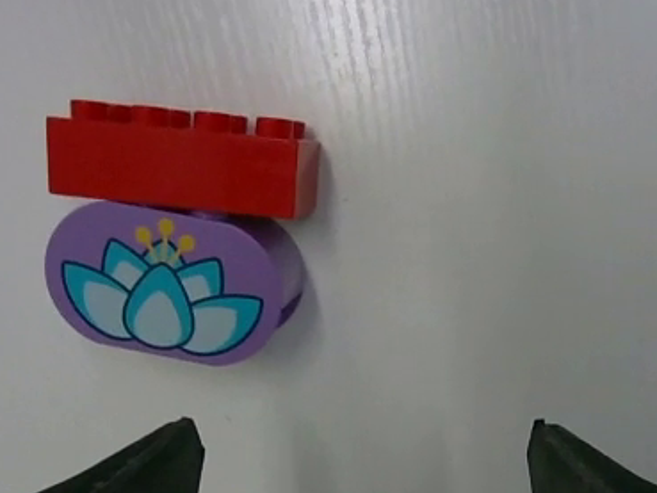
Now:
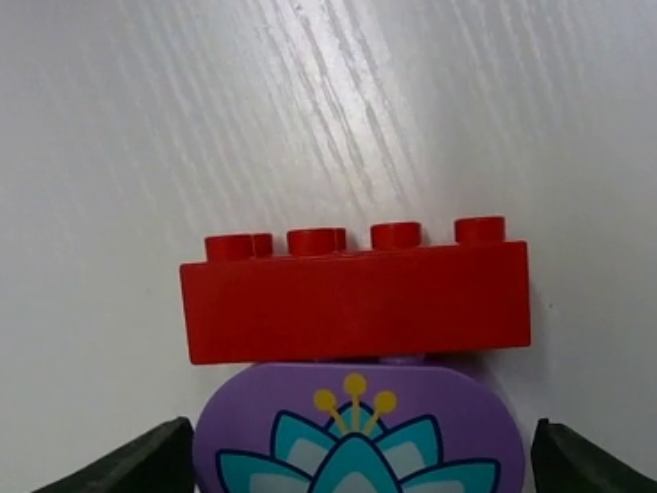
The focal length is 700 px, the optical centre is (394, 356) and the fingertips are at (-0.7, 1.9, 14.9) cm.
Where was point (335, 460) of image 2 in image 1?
[147, 280]
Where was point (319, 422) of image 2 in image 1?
[138, 251]
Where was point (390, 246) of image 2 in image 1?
[203, 129]
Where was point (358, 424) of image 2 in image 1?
[165, 256]
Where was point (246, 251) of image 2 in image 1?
[101, 115]
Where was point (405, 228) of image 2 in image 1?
[218, 118]
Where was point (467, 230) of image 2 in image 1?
[264, 126]
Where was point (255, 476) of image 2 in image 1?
[88, 283]
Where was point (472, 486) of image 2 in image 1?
[242, 315]
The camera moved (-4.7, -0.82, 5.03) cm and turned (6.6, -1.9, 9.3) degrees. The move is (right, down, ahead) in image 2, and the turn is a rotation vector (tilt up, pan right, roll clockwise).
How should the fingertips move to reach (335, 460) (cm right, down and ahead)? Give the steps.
Match in image 1: (147, 280)
Lens distortion: small
With the camera's turn undone = (147, 280) rotated by (-6.6, 1.9, -9.3) degrees = (171, 399)
Disparity in x = 171 - 335 = -164 px
Pixels from centre = 171 - 394 = -223 px
Depth = (focal length × move right - pixels from centre × move ahead) / disparity = (700 × (-4.7) - (-223) × 5.03) / (-164) = (-3290 - (-1121.69)) / (-164) = -2168.31 / (-164) = 13.2 cm
Right of the camera = (x - centre x) × depth / focal length = (335 - 394) × 13.2 / 700 = -1.1 cm
Down from the camera = (y - centre y) × depth / focal length = (460 - 356) × 13.2 / 700 = 2.0 cm
Offset = (right, down, depth) - fingertips = (-1.1, 2.0, 13.2) - (-0.7, 1.9, 14.9) = (-0.4, 0.1, -1.7) cm
Between the fingers? maybe
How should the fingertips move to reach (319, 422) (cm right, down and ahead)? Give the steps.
Match in image 1: (138, 251)
Lens distortion: small
With the camera's turn undone = (138, 251) rotated by (-6.6, 1.9, -9.3) degrees = (159, 373)
Disparity in x = 159 - 319 = -160 px
Pixels from centre = 159 - 394 = -235 px
Depth = (focal length × move right - pixels from centre × move ahead) / disparity = (700 × (-4.7) - (-235) × 5.03) / (-160) = (-3290 - (-1182.05)) / (-160) = -2107.95 / (-160) = 13.2 cm
Right of the camera = (x - centre x) × depth / focal length = (319 - 394) × 13.2 / 700 = -1.4 cm
Down from the camera = (y - centre y) × depth / focal length = (422 - 356) × 13.2 / 700 = 1.2 cm
Offset = (right, down, depth) - fingertips = (-1.4, 1.2, 13.2) - (-0.7, 1.9, 14.9) = (-0.7, -0.7, -1.7) cm
Between the fingers? maybe
